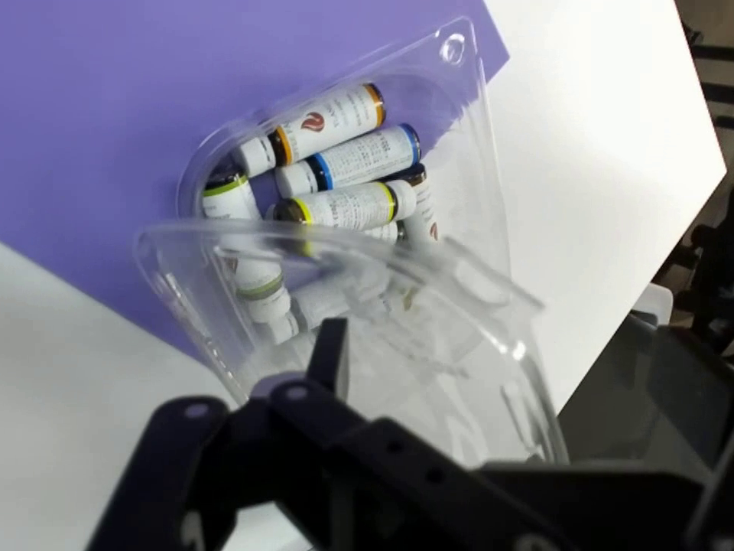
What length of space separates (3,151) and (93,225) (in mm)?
44

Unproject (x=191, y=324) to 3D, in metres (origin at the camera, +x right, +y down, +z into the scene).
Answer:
(-0.091, 0.026, 0.297)

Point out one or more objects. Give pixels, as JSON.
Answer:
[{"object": "lid", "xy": [403, 399]}]

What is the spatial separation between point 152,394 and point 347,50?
0.206 m

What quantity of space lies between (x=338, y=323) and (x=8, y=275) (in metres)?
0.173

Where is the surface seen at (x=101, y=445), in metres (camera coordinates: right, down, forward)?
(-0.138, 0.089, 0.301)

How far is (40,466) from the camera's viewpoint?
0.288 m

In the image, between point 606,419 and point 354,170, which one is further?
point 606,419

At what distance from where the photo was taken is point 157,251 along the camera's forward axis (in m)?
0.274

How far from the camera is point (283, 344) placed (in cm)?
30.7

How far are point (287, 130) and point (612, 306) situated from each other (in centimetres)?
39.4

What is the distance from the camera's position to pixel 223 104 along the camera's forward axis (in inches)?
10.42

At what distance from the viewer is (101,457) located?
0.303 metres

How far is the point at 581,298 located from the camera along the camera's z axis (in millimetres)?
494

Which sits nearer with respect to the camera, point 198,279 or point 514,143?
point 198,279

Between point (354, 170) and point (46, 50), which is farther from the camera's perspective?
point (354, 170)

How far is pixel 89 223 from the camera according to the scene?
25.5 cm

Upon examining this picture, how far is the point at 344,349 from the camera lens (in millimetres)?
139
